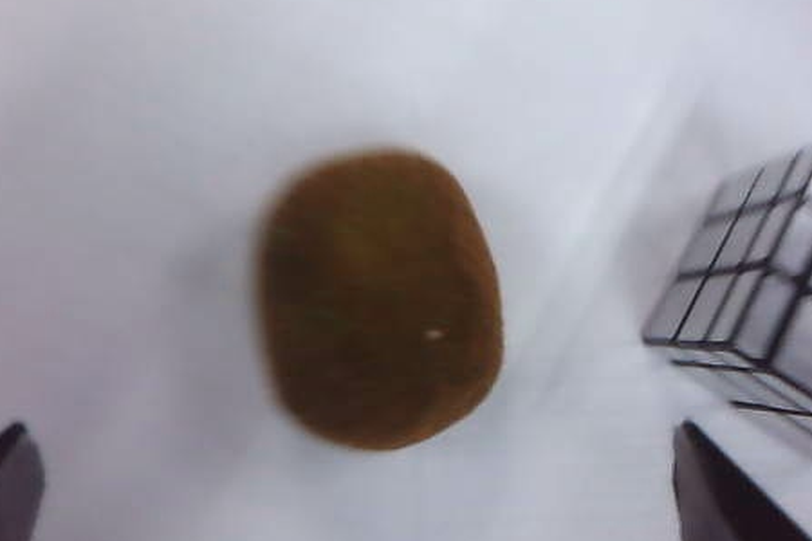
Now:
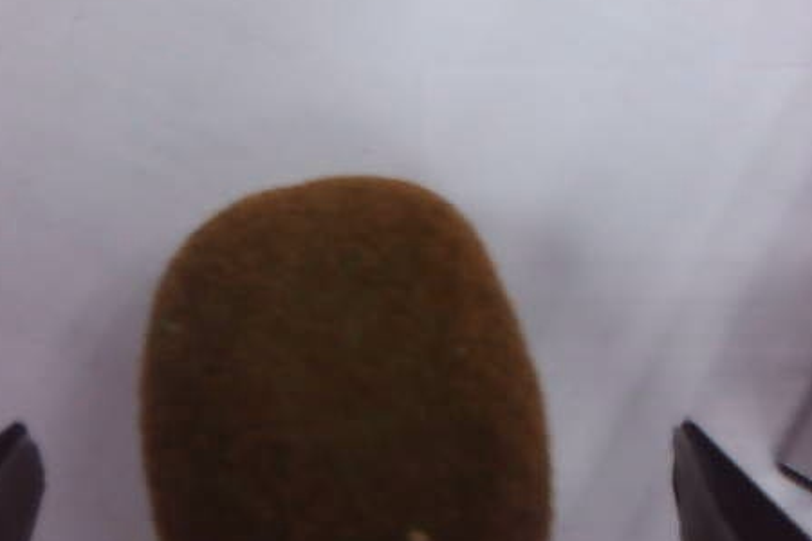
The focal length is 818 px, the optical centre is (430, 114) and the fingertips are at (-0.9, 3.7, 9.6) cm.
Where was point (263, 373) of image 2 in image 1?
[343, 250]
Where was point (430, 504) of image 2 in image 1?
[441, 315]
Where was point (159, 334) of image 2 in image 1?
[273, 236]
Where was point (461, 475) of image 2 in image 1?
[457, 301]
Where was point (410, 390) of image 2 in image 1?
[430, 256]
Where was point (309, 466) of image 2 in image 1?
[372, 297]
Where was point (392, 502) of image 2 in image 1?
[419, 314]
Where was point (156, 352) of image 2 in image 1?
[270, 247]
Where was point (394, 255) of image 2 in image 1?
[417, 187]
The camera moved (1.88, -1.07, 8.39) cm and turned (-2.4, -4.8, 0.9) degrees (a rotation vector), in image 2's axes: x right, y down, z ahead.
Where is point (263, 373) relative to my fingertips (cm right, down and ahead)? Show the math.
Match in image 1: (343, 250)
Lens distortion: small
Corrected for the turn = (343, 250) rotated by (2.4, 4.8, -0.9) degrees = (414, 215)
Parallax in y = 215 − 373 = -158 px
Pixels from centre = 215 − 114 = 101 px
Depth = (focal length × move down − pixels from centre × move ahead) / parallax = (818 × (-1.07) − 101 × 8.39) / (-158) = (-875.26 − 847.39) / (-158) = -1722.65 / (-158) = 10.9 cm
Right of the camera = (x − centre x) × depth / focal length = (263 − 430) × 10.9 / 818 = -2.2 cm
Down from the camera = (y − centre y) × depth / focal length = (373 − 114) × 10.9 / 818 = 3.5 cm
From the fingertips = (right, down, depth) − fingertips = (-2.2, 3.5, 10.9) − (-0.9, 3.7, 9.6) = (-1.3, -0.2, 1.3) cm
Is that point where the fingertips would close? maybe
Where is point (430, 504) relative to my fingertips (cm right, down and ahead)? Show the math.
Match in image 1: (441, 315)
Lens distortion: small
Corrected for the turn = (441, 315) rotated by (2.4, 4.8, -0.9) degrees = (512, 279)
Parallax in y = 279 − 504 = -225 px
Pixels from centre = 279 − 114 = 165 px
Depth = (focal length × move down − pixels from centre × move ahead) / parallax = (818 × (-1.07) − 165 × 8.39) / (-225) = (-875.26 − 1384.35) / (-225) = -2259.61 / (-225) = 10.0 cm
Right of the camera = (x − centre x) × depth / focal length = (430 − 430) × 10.0 / 818 = 0.0 cm
Down from the camera = (y − centre y) × depth / focal length = (504 − 114) × 10.0 / 818 = 4.8 cm
From the fingertips = (right, down, depth) − fingertips = (0.0, 4.8, 10.0) − (-0.9, 3.7, 9.6) = (0.9, 1.1, 0.4) cm
Is that point where the fingertips would close? maybe
